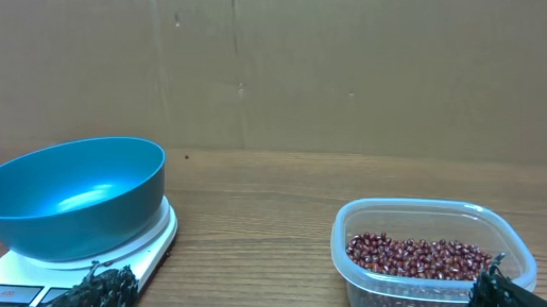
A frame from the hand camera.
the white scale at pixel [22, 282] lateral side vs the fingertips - Left.
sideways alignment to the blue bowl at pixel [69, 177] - Left 10.9 inches.
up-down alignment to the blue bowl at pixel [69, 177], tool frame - Down 4.4 inches.
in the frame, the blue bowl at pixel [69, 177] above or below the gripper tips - Above.
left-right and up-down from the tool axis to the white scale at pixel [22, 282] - Left 10.2 inches, then down 6.2 inches.
